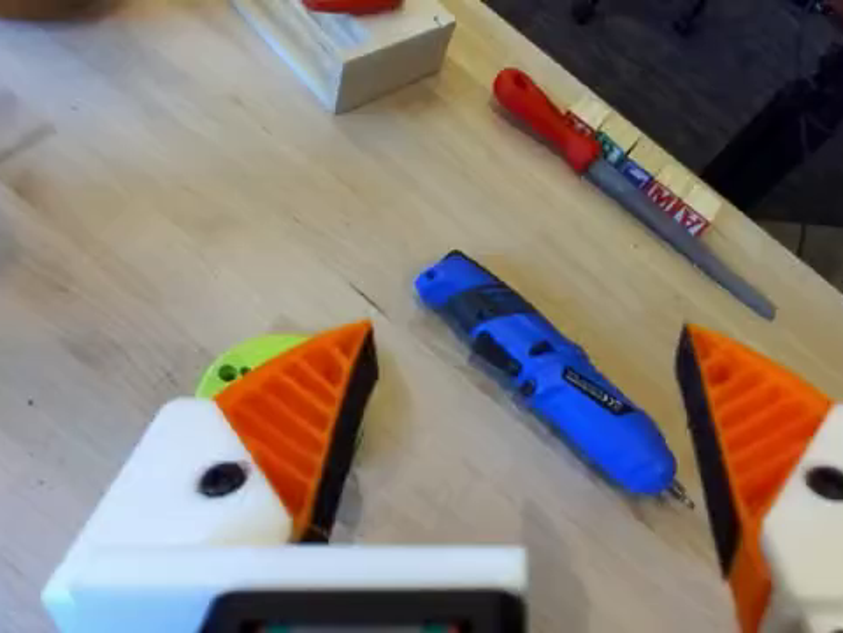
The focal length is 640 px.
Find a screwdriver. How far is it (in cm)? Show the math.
Position in the image: (548, 373)
Endpoints: (433, 264), (676, 495)
Span in pixels = √((676 - 433)² + (495 - 264)²) = 335 px
Real span ≈ 22.6 cm
Depth = focal length × real span / span in pixels = 640 × 22.6 / 335 = 43.2 cm
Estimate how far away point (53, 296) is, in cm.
35.3
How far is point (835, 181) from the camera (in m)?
2.346
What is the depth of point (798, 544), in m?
0.106
